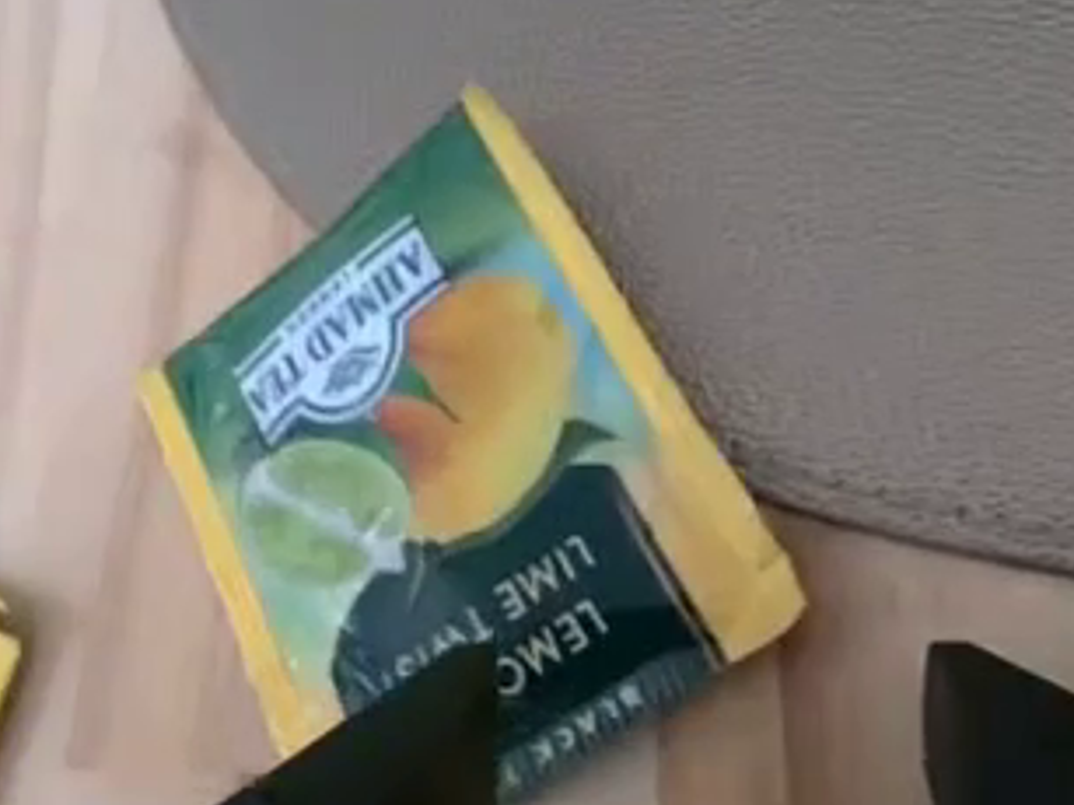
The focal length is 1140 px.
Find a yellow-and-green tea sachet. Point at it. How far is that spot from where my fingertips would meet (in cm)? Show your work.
Where the fingertips would meet: pixel (719, 701), depth ≈ 11.0 cm
Yellow-and-green tea sachet: pixel (460, 488), depth ≈ 12.4 cm
Ahead = object depth - fingertip depth = 12.4 - 11.0 = 1.4 cm
Right of the fingertips ≈ -2.7 cm
Down from the fingertips ≈ -2.1 cm
Total distance = sqrt(ahead^2 + right^2 + down^2) = sqrt(1.4^2 + (-2.7)^2 + (-2.1)^2) = 3.7 cm
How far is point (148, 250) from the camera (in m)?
0.162
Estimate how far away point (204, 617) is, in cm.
14.4
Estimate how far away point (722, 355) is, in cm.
12.4
